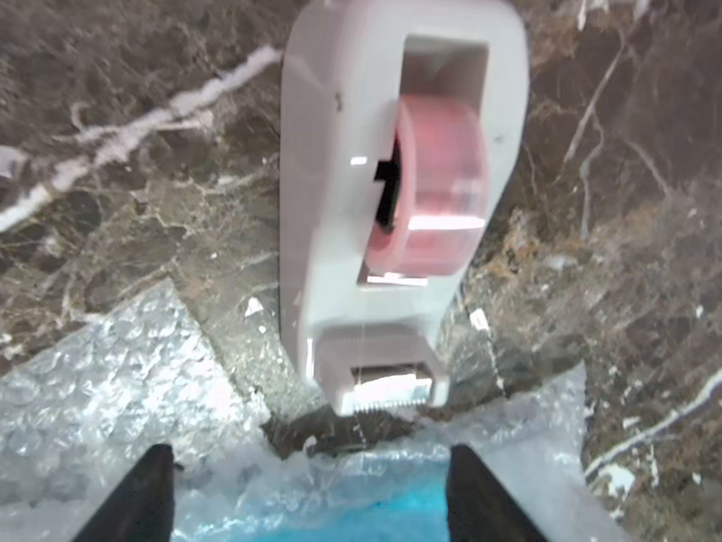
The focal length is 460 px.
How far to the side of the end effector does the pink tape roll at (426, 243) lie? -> 3.0 centimetres to the right, roughly.
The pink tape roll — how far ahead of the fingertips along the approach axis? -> Roughly 3.7 centimetres ahead of the tips.
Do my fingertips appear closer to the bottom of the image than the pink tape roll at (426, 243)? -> Yes.
